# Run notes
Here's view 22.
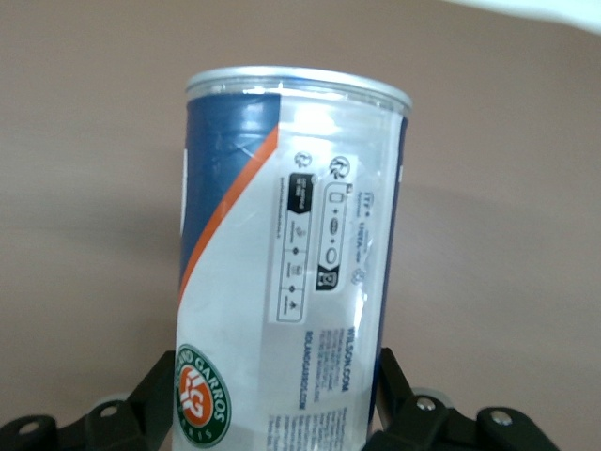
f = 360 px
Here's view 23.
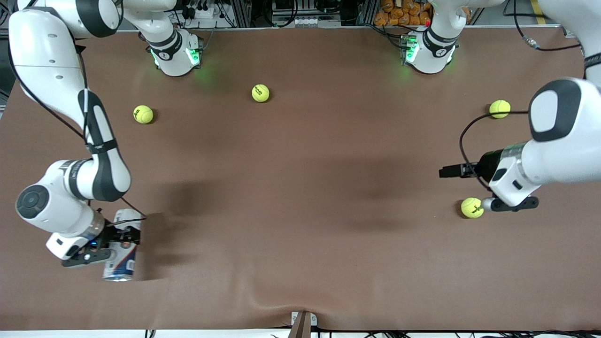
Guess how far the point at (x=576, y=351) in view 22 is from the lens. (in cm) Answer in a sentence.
The distance between the lens and the point at (x=576, y=351) in view 22 is 24.3 centimeters.

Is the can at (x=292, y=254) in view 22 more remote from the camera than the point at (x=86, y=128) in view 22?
No

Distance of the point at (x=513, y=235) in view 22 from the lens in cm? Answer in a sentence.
From the look of it, the point at (x=513, y=235) in view 22 is 24.8 centimeters from the camera.

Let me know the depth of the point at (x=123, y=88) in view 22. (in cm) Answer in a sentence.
The point at (x=123, y=88) in view 22 appears at a camera distance of 25.4 centimeters.

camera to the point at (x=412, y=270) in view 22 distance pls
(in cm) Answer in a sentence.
Along the camera's viewing axis, the point at (x=412, y=270) in view 22 is 24.7 centimeters out.

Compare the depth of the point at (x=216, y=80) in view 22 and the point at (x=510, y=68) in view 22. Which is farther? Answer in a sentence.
For the point at (x=216, y=80) in view 22 versus the point at (x=510, y=68) in view 22, the deeper object is the point at (x=510, y=68) in view 22.

